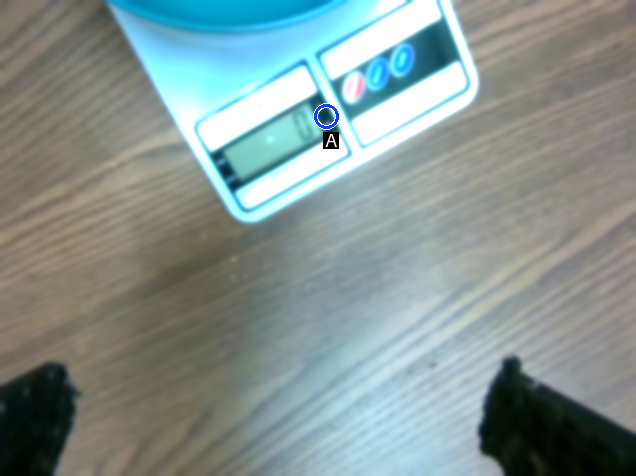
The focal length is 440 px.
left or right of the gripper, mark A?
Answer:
right
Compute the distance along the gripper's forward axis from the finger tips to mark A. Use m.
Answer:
0.165
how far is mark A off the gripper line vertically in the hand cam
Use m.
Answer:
up: 0.027
